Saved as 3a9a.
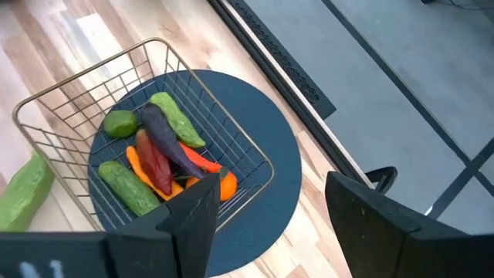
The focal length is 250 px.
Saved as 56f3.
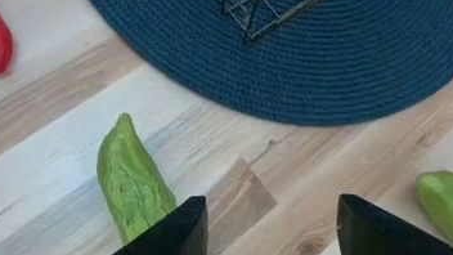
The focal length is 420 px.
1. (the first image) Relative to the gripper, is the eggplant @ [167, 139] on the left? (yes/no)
yes
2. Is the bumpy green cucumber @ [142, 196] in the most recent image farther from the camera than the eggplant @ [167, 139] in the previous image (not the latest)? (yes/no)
no
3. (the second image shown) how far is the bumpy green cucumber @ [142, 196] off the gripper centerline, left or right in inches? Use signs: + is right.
-2.4
